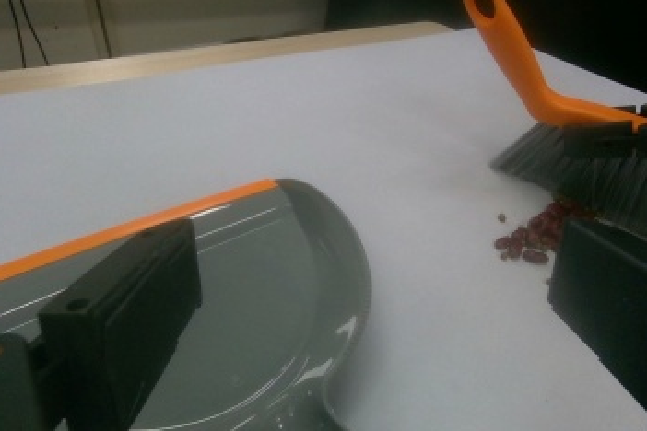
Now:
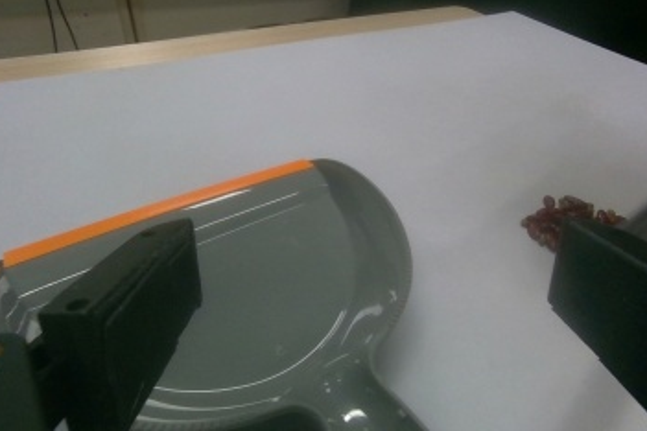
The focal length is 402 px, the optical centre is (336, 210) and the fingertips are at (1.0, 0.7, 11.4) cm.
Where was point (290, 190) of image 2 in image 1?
[258, 210]
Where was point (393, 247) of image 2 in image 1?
[355, 269]
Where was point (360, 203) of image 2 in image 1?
[324, 223]
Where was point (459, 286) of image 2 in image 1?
[424, 306]
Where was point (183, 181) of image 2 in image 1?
[149, 201]
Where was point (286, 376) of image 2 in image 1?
[241, 409]
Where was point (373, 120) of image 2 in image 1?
[340, 138]
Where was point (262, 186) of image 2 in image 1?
[233, 205]
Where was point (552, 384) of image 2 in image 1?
[514, 405]
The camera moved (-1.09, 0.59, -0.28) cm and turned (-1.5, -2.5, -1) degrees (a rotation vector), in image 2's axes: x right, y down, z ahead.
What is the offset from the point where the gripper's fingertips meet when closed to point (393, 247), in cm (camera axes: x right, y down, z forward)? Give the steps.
In image 1: (355, 269)
Lens distortion: small
With the camera's turn undone = (355, 269) rotated by (1.5, 2.5, 1) degrees = (372, 259)
Parallax in x = 372 - 393 = -21 px
Pixels from centre = 372 - 336 = 36 px
Depth = (focal length × move right - pixels from centre × move ahead) / parallax = (402 × (-1.09) - 36 × (-0.28)) / (-21) = (-438.18 - (-10.08)) / (-21) = -428.1 / (-21) = 20.4 cm
Right of the camera = (x - centre x) × depth / focal length = (393 - 336) × 20.4 / 402 = 2.9 cm
Down from the camera = (y - centre y) × depth / focal length = (247 - 210) × 20.4 / 402 = 1.9 cm
Offset = (right, down, depth) - fingertips = (2.9, 1.9, 20.4) - (1.0, 0.7, 11.4) = (1.9, 1.2, 9.0) cm
Would closing now pinch that exact spot? no
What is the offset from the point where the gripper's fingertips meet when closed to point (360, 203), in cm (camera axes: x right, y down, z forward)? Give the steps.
In image 1: (324, 223)
Lens distortion: small
With the camera's turn undone = (324, 223) rotated by (1.5, 2.5, 1) degrees = (341, 212)
Parallax in x = 341 - 360 = -19 px
Pixels from centre = 341 - 336 = 5 px
Depth = (focal length × move right - pixels from centre × move ahead) / parallax = (402 × (-1.09) - 5 × (-0.28)) / (-19) = (-438.18 - (-1.4)) / (-19) = -436.78 / (-19) = 23.0 cm
Right of the camera = (x - centre x) × depth / focal length = (360 - 336) × 23.0 / 402 = 1.4 cm
Down from the camera = (y - centre y) × depth / focal length = (203 - 210) × 23.0 / 402 = -0.4 cm
Offset = (right, down, depth) - fingertips = (1.4, -0.4, 23.0) - (1.0, 0.7, 11.4) = (0.4, -1.1, 11.6) cm
Would closing now pinch that exact spot? no
